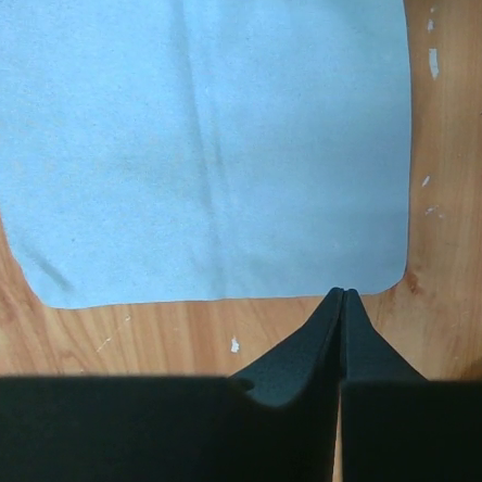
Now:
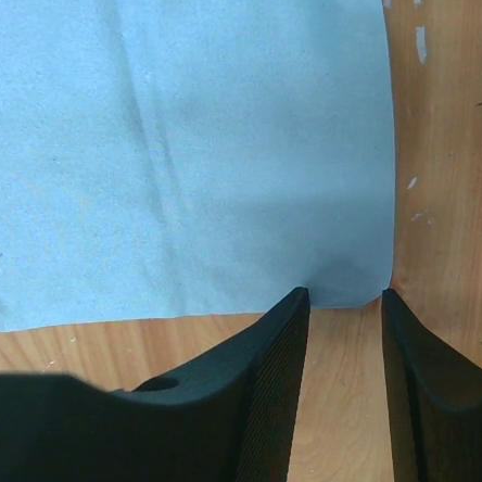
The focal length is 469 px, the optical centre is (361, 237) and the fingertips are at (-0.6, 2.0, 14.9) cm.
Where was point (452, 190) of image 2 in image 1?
[460, 188]
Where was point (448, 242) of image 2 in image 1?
[457, 234]
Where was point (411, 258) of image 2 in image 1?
[424, 248]
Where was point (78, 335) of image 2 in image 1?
[133, 315]
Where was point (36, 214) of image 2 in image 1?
[105, 205]
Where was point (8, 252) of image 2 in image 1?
[79, 237]
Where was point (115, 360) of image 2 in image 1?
[163, 339]
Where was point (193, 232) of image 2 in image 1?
[236, 223]
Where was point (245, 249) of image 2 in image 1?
[280, 239]
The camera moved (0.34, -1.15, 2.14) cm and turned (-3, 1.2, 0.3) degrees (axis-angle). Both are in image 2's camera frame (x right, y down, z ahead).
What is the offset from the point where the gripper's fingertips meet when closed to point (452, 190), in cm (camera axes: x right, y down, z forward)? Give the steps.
Same point in image 1: (460, 188)
Lens distortion: small
With the camera's turn undone = (460, 188) rotated by (3, -1.2, -0.3) degrees = (450, 163)
Parallax in y = 163 - 190 = -27 px
Pixels from centre = 163 - 237 = -74 px
Depth = (focal length * move down - pixels from centre * move ahead) / parallax = (469 * (-1.15) - (-74) * 2.14) / (-27) = (-539.35 - (-158.36)) / (-27) = -380.99 / (-27) = 14.1 cm
Right of the camera = (x - centre x) * depth / focal length = (452 - 361) * 14.1 / 469 = 2.7 cm
Down from the camera = (y - centre y) * depth / focal length = (190 - 237) * 14.1 / 469 = -1.4 cm
Offset = (right, down, depth) - fingertips = (2.7, -1.4, 14.1) - (-0.6, 2.0, 14.9) = (3.3, -3.4, -0.8) cm
Is that point where the fingertips would close? no
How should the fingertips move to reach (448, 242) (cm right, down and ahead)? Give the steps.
Same point in image 1: (457, 234)
Lens distortion: small
With the camera's turn undone = (457, 234) rotated by (3, -1.2, -0.3) degrees = (447, 209)
Parallax in y = 209 - 242 = -33 px
Pixels from centre = 209 - 237 = -28 px
Depth = (focal length * move down - pixels from centre * move ahead) / parallax = (469 * (-1.15) - (-28) * 2.14) / (-33) = (-539.35 - (-59.92)) / (-33) = -479.43 / (-33) = 14.5 cm
Right of the camera = (x - centre x) * depth / focal length = (448 - 361) * 14.5 / 469 = 2.7 cm
Down from the camera = (y - centre y) * depth / focal length = (242 - 237) * 14.5 / 469 = 0.2 cm
Offset = (right, down, depth) - fingertips = (2.7, 0.2, 14.5) - (-0.6, 2.0, 14.9) = (3.3, -1.8, -0.4) cm
Is that point where the fingertips would close? maybe
